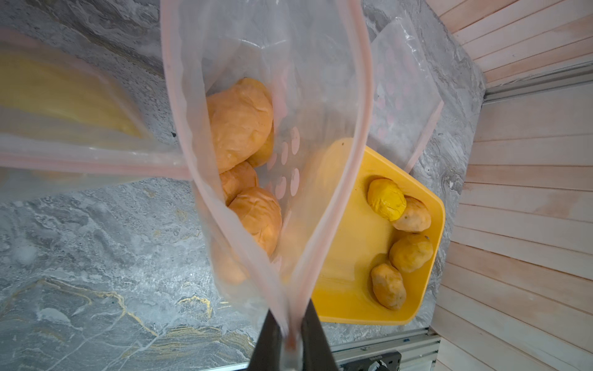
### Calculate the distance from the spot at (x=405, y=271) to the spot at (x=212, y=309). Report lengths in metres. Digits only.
0.368

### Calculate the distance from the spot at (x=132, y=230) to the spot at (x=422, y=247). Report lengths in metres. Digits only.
0.471

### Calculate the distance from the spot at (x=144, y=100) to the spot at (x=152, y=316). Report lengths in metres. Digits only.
0.244

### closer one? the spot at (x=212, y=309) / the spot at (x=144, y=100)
spot at (x=144, y=100)

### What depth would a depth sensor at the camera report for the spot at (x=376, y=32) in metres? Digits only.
0.380

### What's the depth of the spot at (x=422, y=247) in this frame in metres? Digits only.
0.402

